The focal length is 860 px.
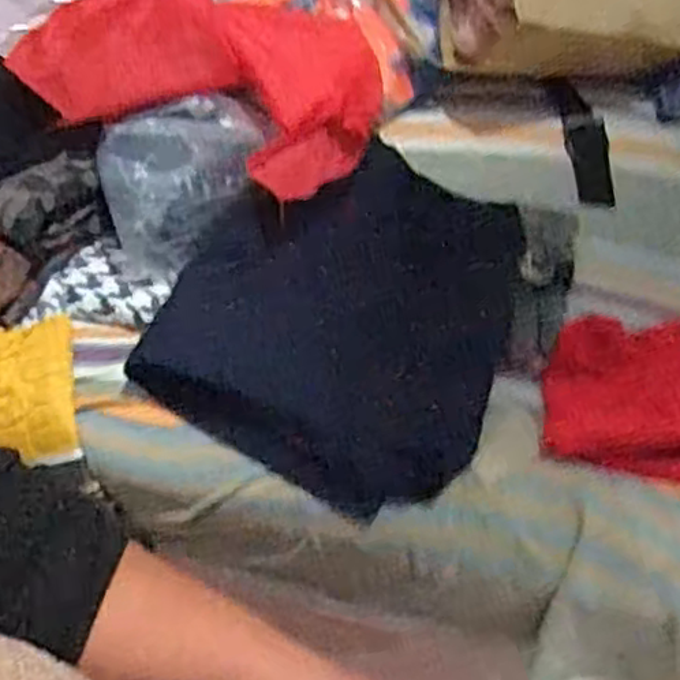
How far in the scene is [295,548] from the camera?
2.463 ft

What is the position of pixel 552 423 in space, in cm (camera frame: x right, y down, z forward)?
(17.8, 7.0, 71.8)

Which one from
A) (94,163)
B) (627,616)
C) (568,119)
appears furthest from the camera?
(568,119)

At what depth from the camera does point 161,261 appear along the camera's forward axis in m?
0.816

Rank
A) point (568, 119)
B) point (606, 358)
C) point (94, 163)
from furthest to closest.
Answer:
point (568, 119) → point (94, 163) → point (606, 358)

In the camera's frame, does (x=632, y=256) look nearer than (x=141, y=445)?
No

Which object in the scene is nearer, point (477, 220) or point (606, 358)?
point (606, 358)

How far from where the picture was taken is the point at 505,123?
1.038 m

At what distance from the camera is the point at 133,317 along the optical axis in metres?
0.817

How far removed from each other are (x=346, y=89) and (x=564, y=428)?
401mm

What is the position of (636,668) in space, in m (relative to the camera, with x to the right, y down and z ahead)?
(0.247, 0.273, 0.714)

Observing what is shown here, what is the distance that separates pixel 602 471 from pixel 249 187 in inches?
16.16

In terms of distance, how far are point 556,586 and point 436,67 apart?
2.073 feet

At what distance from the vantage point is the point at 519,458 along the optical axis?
70.4cm

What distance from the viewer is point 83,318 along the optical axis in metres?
0.828

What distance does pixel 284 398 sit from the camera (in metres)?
0.761

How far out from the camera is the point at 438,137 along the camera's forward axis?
1.042 metres

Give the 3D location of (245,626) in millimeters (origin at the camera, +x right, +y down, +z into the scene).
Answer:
(-44, 132, 398)

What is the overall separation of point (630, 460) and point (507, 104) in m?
0.521

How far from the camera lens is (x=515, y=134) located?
40.72 inches

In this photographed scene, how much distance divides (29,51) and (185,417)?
0.431 m

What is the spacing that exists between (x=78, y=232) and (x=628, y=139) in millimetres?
645

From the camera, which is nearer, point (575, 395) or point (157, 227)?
point (575, 395)
